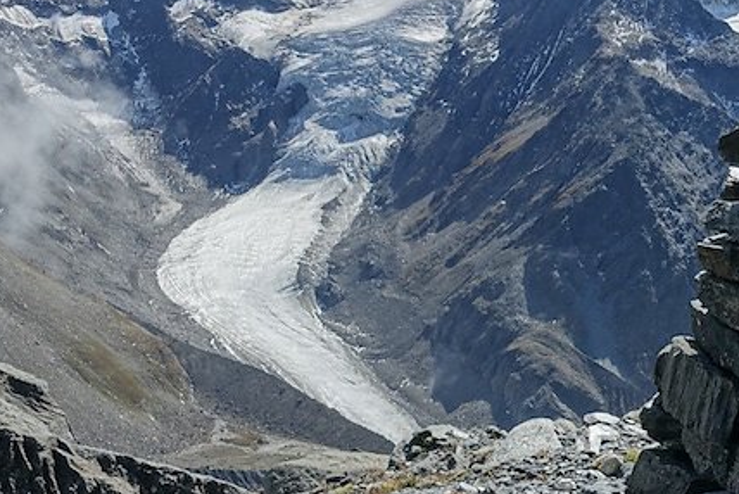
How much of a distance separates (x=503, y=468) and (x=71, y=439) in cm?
773

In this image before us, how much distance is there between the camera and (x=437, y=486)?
73.5 feet

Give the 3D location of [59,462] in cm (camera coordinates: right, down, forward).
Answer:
(-516, 361, 2199)

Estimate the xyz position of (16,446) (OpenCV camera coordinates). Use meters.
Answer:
(-5.78, 3.28, 21.64)

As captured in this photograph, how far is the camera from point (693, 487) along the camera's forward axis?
62.1 ft

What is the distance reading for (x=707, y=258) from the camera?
791 inches

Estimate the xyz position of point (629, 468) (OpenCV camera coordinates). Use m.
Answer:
(4.41, 3.76, 21.14)

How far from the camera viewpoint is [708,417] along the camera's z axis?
61.9 ft

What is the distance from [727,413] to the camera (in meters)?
18.5

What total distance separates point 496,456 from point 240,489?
16.3 feet

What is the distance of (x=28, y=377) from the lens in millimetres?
25757

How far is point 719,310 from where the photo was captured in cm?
1960

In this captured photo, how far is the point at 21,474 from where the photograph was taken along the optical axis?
21.4m

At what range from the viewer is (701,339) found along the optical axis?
20208 millimetres
